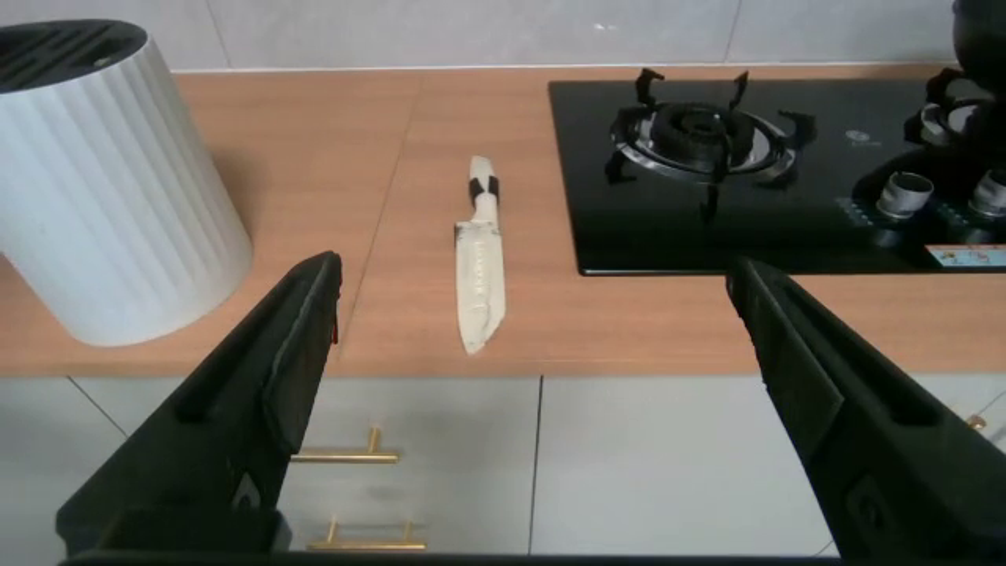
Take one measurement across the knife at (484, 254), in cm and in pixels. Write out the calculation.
Physical size ≈ 4.2 cm
Edge pixels: (456, 256), (502, 253)
Apparent size = √((502 − 456)² + (256 − 253)²) = 46 px
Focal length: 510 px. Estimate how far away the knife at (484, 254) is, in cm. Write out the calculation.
Depth = focal length × physical size ÷ apparent size = 510 × 4.2 ÷ 46 = 46.6 cm
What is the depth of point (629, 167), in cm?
59.9
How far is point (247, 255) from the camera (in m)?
0.469
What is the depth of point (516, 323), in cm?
42.7
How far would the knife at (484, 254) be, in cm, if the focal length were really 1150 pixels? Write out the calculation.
Depth = focal length × physical size ÷ apparent size = 1150 × 4.2 ÷ 46 = 105.0 cm
